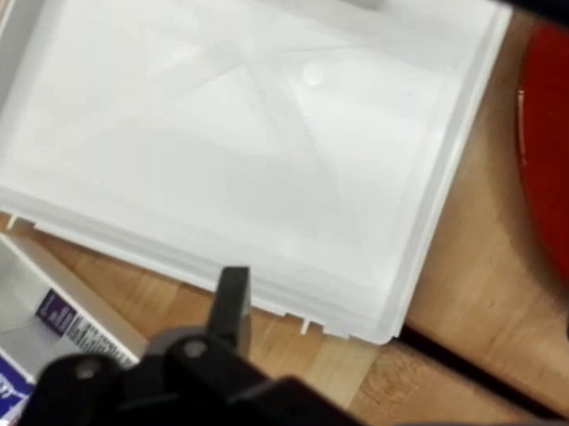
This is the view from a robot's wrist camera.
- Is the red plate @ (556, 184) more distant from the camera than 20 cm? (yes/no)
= yes
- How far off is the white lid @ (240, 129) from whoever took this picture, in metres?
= 0.31
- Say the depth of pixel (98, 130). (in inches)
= 12
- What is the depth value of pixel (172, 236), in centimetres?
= 31
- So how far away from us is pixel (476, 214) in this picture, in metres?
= 0.31
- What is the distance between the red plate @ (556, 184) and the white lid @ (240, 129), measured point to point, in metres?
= 0.16
